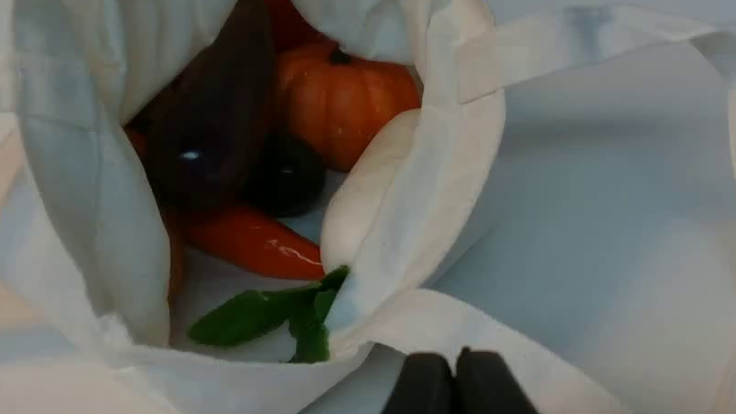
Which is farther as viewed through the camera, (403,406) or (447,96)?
(447,96)

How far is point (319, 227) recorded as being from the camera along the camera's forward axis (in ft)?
1.293

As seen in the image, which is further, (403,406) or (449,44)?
(449,44)

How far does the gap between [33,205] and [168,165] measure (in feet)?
0.224

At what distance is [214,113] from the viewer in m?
0.353

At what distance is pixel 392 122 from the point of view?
39.8 centimetres

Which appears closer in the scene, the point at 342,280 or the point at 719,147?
the point at 342,280

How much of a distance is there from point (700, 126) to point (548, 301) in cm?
17.9

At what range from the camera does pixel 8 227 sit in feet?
0.944

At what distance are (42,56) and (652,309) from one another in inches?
10.22

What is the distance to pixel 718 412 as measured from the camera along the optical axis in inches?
3.91

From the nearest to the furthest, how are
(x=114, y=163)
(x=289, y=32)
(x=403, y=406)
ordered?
1. (x=403, y=406)
2. (x=114, y=163)
3. (x=289, y=32)

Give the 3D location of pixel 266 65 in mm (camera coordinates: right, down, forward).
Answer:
(-48, -67, 395)

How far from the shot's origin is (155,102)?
37.2 centimetres

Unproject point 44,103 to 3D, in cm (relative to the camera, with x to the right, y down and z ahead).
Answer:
(-11.0, -3.6, 28.8)

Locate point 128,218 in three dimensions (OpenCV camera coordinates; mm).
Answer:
(-88, 4, 309)

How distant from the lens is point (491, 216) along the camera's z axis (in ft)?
1.338

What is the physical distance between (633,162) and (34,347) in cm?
30.6

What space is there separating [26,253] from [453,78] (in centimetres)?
17.7

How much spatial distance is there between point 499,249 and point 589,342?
0.069 metres

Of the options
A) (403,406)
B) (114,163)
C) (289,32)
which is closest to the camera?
(403,406)

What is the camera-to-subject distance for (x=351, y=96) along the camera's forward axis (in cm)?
40.9

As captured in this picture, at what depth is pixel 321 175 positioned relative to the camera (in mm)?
404
